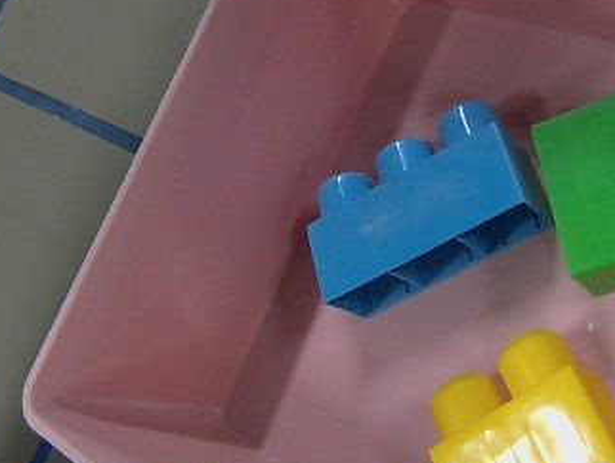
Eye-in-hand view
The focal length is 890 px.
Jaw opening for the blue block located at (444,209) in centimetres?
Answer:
6.0
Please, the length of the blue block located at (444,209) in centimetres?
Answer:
9.9
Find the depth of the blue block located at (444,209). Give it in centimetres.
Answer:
34.9
